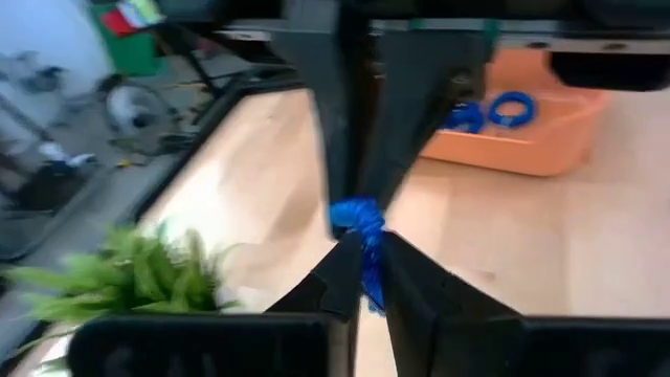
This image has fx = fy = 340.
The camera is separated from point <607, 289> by 224 mm.
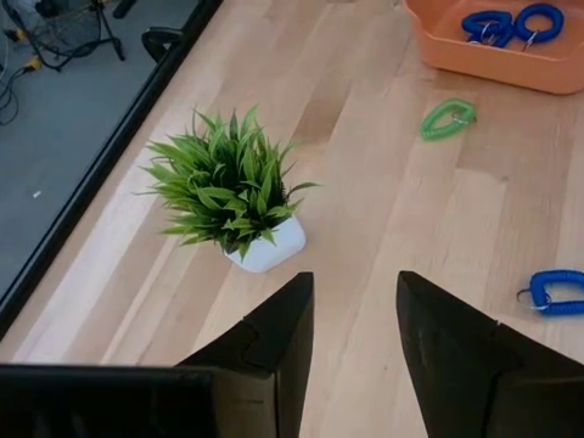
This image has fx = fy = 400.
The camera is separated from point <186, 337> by 378 mm.
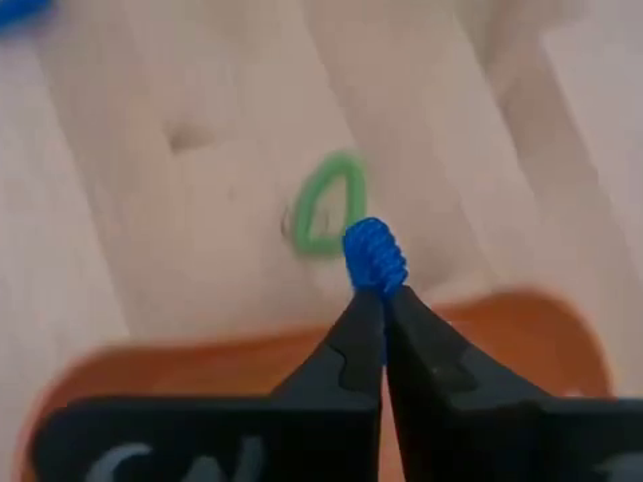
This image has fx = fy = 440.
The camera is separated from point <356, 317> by 84 mm.
